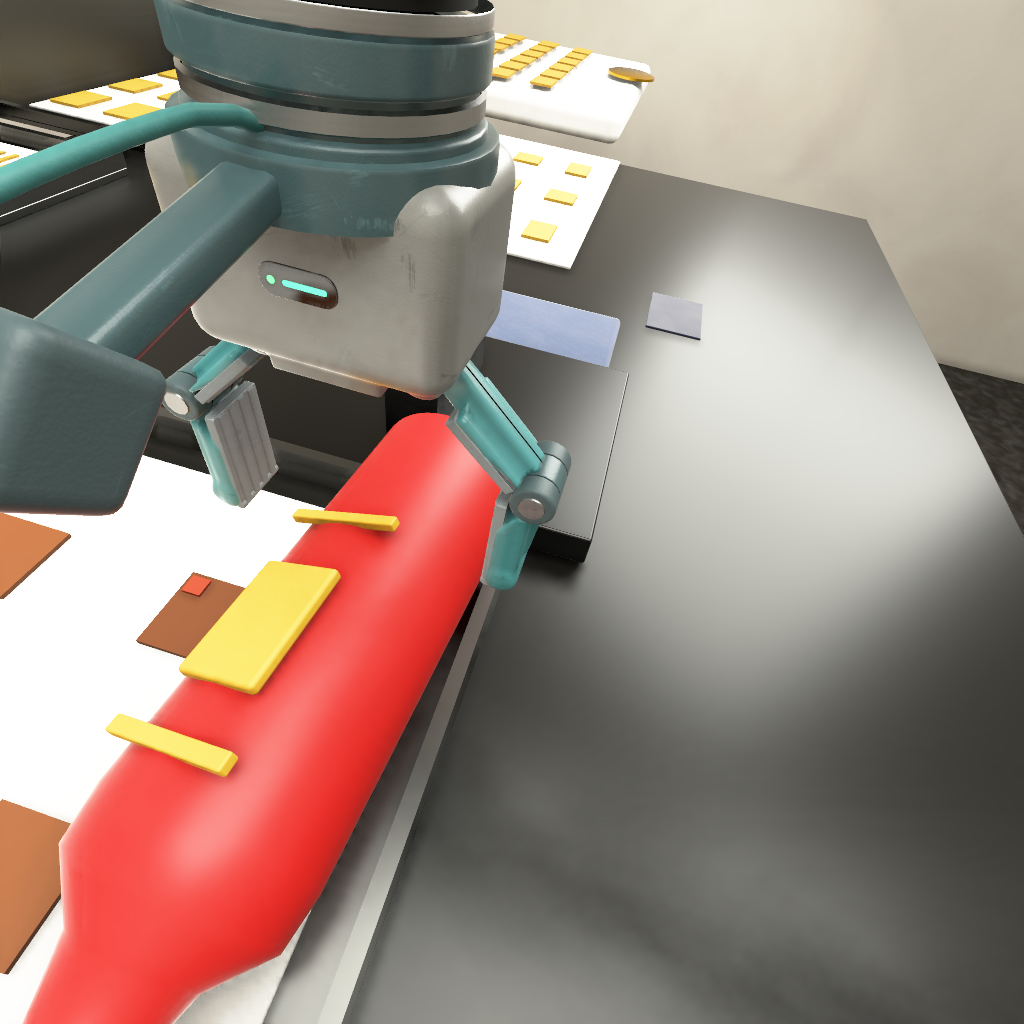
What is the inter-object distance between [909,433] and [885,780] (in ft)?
1.27

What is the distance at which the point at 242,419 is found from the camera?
0.20 m

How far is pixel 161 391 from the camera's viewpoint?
0.09 metres

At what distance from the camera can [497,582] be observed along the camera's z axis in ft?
0.67

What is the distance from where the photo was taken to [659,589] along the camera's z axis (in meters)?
0.40

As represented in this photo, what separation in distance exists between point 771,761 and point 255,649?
0.28m

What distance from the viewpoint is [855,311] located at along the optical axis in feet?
2.46

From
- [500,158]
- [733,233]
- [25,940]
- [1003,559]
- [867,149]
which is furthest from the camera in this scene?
[867,149]

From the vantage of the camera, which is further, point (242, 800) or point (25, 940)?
point (25, 940)

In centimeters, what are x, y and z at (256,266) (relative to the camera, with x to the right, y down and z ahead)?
(-5.7, -5.5, 12.7)

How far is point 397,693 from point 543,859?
118 millimetres

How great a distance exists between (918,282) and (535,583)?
7.916 feet

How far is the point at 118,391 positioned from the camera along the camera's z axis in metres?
0.08

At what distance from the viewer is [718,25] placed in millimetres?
1738

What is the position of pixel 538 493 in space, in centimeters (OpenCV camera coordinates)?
(0.8, -0.6, 17.0)

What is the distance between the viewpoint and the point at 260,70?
0.308 ft

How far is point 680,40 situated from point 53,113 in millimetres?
1788

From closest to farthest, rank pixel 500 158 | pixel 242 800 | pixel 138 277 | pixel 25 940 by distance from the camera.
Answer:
pixel 138 277 → pixel 500 158 → pixel 242 800 → pixel 25 940

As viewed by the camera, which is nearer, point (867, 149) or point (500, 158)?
point (500, 158)

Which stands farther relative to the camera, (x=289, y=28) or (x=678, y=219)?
(x=678, y=219)

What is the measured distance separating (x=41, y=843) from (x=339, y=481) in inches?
9.37

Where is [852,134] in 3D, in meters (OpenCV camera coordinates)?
(1.104, -1.224, 1.834)

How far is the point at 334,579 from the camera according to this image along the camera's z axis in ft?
0.78
